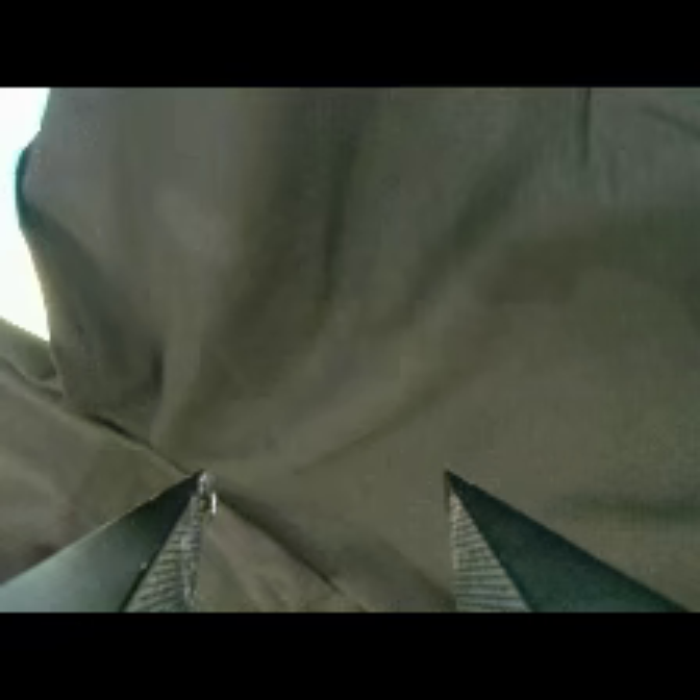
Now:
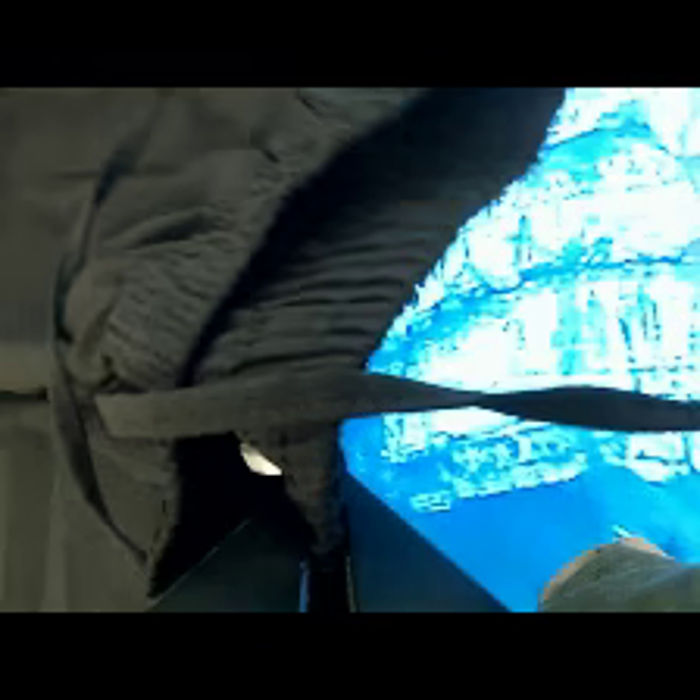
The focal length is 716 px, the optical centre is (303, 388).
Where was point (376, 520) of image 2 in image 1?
on the gripper
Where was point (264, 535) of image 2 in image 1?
on the gripper
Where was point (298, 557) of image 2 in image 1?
on the gripper
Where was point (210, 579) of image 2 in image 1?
on the gripper
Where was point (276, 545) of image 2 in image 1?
on the gripper
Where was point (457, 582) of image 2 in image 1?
on the gripper
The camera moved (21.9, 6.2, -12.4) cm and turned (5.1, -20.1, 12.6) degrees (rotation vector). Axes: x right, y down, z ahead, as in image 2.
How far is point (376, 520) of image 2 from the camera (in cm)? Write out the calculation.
Same point in image 1: it moves with the camera, so can't triangulate
Estimated depth ≈ 13.4 cm
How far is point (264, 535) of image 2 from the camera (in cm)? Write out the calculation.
Same point in image 1: it moves with the camera, so can't triangulate
Estimated depth ≈ 12.4 cm
